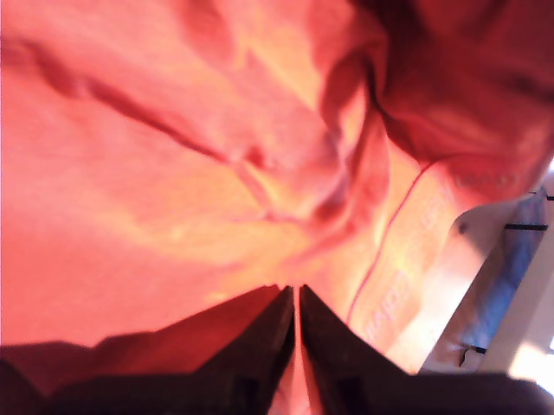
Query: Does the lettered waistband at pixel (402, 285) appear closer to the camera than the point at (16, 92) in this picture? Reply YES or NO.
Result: NO
